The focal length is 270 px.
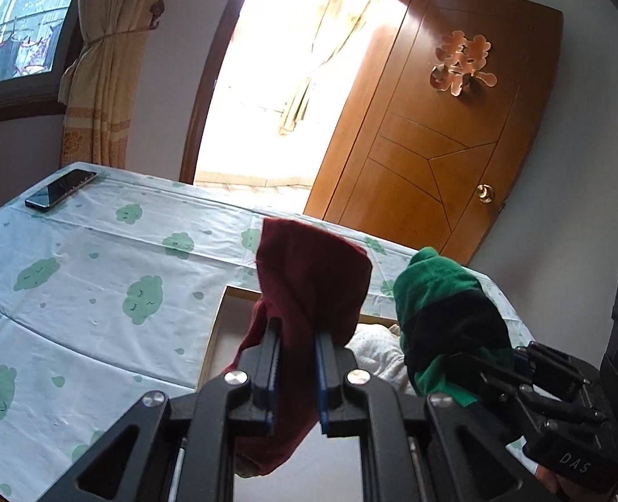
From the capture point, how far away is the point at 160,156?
2.713ft

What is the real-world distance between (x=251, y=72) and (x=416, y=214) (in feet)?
6.188

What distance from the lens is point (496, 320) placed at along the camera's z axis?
0.338 ft

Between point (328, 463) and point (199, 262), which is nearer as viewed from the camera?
point (328, 463)

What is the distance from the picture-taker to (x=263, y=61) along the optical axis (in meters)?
1.872

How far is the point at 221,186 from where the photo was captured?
2.375 m

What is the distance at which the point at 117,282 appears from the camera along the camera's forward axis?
0.717 ft

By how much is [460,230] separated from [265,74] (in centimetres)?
204.7

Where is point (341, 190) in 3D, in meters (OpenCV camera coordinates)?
(0.158, -0.295, 1.283)

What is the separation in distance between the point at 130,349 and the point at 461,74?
3.738ft

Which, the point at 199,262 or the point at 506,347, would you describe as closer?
the point at 506,347

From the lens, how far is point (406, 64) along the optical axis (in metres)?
0.900

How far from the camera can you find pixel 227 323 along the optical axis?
231 mm

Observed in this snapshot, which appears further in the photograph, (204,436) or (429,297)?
(429,297)

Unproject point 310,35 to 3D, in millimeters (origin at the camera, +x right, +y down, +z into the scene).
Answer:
(38, -1943, 1861)

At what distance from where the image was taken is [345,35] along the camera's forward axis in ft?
6.442

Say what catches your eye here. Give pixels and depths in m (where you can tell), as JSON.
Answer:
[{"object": "table", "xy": [85, 291], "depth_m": 0.190}, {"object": "dark red underwear", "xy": [310, 283], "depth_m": 0.108}, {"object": "phone", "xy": [61, 189]}]

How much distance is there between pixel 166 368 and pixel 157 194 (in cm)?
31.3
